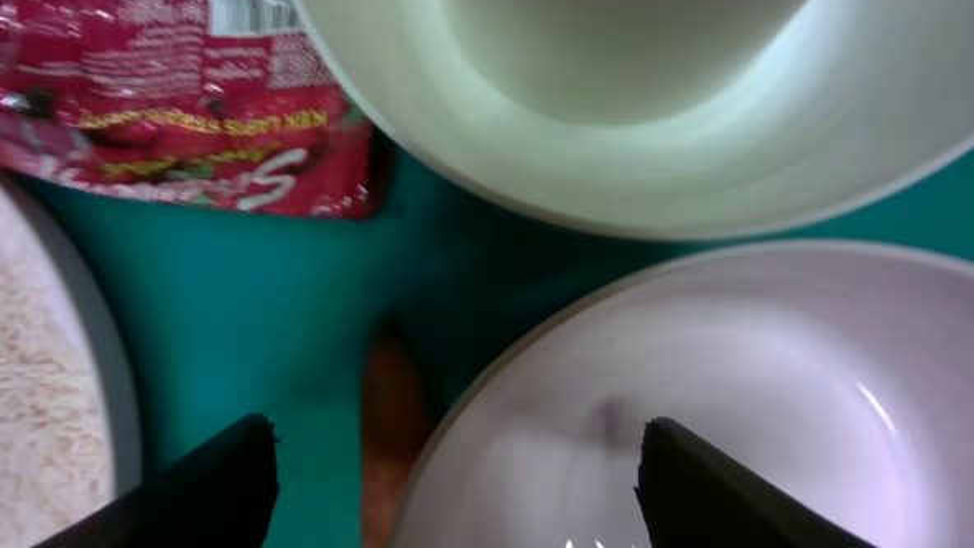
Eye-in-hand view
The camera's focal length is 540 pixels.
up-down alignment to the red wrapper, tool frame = up: 0.06 m
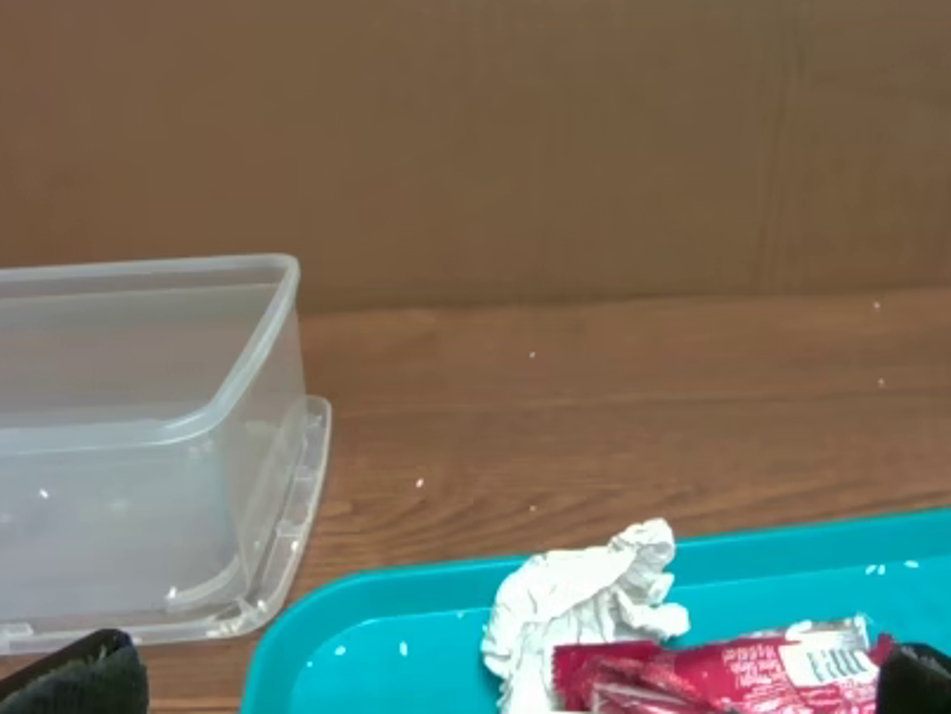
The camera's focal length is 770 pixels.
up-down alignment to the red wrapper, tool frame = down: 0.14 m
